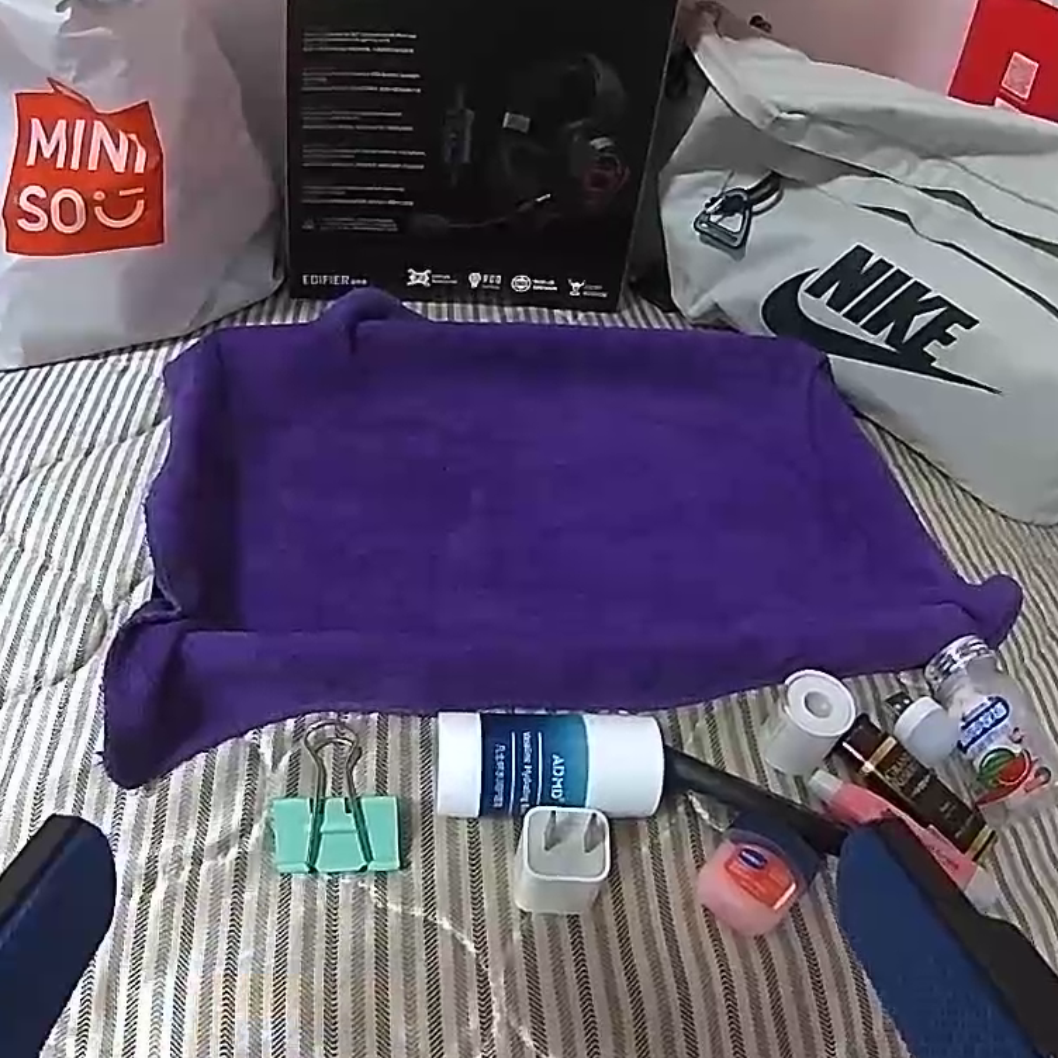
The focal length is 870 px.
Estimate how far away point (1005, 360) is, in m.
0.385
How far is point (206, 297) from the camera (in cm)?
46.6
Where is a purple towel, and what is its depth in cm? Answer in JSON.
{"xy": [391, 511], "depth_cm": 38.5}
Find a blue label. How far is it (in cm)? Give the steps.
Position in the image: (532, 753)
Edge pixels: (483, 763), (587, 763)
Size in pixels = 587 - 483 = 104 px
True size ~ 3.4 cm
Depth = focal length * true size / size in pixels = 870 * 3.4 / 104 = 28.4 cm
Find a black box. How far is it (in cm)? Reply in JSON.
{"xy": [470, 79], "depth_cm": 41.4}
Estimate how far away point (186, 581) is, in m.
0.311
